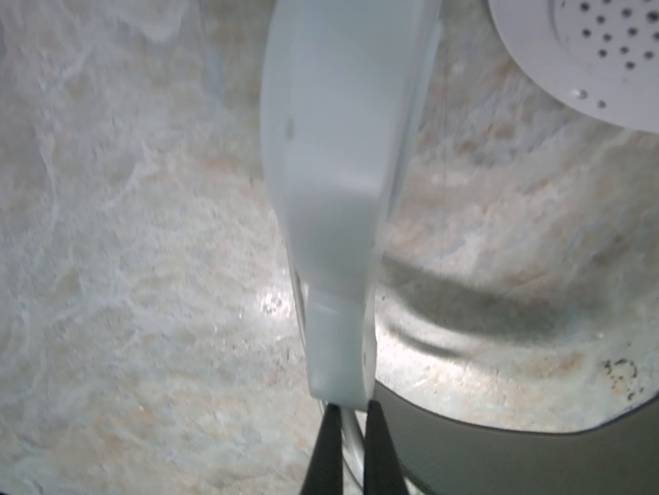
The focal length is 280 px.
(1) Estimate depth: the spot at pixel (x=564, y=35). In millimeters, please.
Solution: The depth is 108 mm.
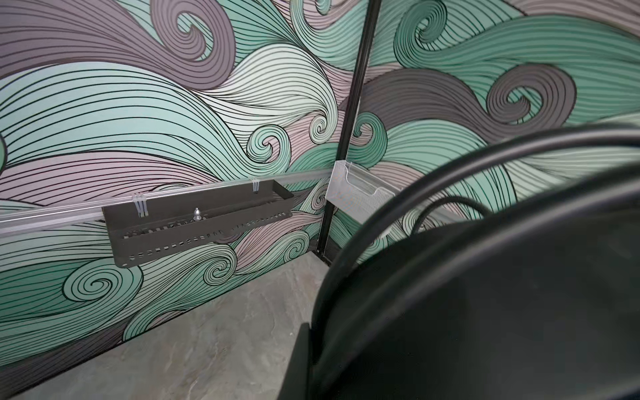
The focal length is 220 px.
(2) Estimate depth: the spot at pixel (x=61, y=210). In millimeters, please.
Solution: The depth is 416 mm.
